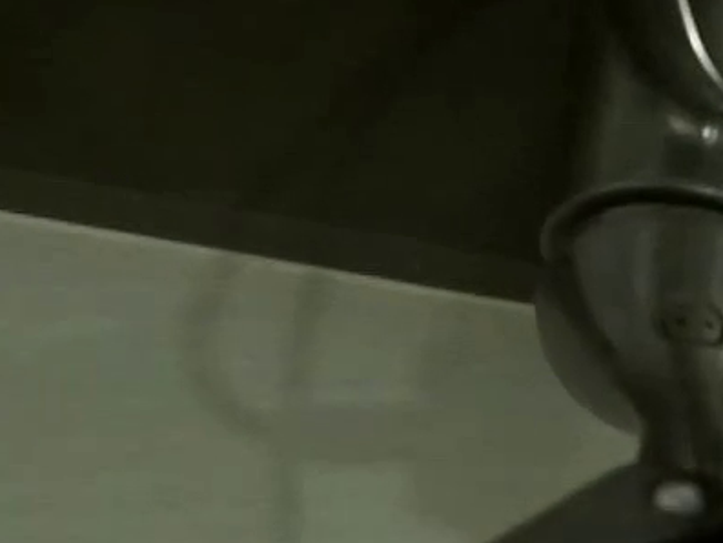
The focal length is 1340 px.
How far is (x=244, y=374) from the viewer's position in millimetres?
347

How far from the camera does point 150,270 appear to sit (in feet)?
1.181

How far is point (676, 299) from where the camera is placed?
0.226 meters

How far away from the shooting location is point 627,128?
243 millimetres

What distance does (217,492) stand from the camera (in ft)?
1.098

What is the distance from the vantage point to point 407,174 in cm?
36.3

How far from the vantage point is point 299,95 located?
371 mm

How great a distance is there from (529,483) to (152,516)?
90 millimetres

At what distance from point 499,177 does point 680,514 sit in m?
0.252

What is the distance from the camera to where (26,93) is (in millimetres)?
373

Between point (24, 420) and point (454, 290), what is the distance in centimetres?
10.9

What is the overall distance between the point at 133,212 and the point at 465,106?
91 mm

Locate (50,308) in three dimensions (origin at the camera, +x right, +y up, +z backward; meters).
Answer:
(-0.075, -0.009, -0.356)

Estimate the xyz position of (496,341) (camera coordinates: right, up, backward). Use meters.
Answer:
(0.035, -0.018, -0.349)

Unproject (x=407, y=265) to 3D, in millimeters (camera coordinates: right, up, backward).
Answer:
(13, 2, -356)

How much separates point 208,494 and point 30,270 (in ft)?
0.247

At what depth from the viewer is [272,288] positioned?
35.7 cm
